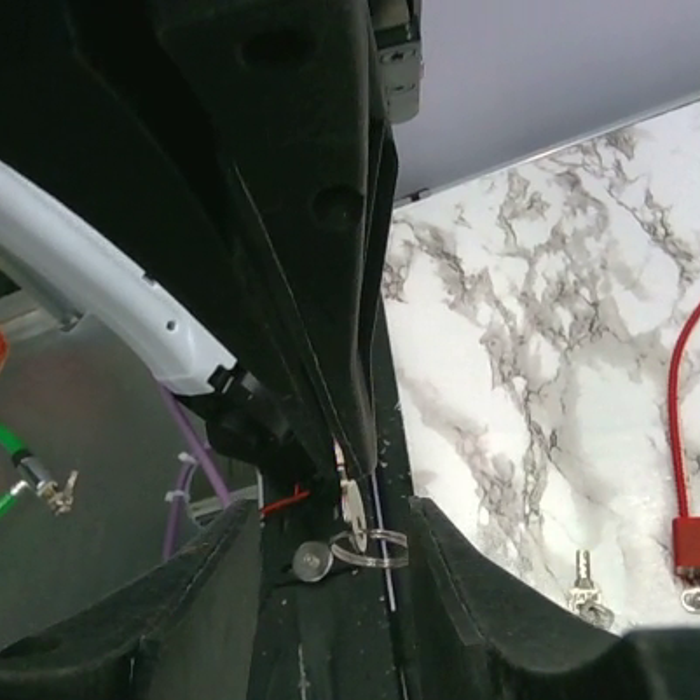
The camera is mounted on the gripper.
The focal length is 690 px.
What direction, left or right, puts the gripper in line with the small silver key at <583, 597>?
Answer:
From what I can see, right.
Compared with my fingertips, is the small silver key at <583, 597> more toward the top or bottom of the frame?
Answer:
The small silver key at <583, 597> is nearer the bottom of the frame than the fingertips.
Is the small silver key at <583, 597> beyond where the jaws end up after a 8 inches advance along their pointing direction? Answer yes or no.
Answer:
No.
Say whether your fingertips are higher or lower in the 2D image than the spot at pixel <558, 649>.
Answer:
The fingertips are higher in the 2D image.
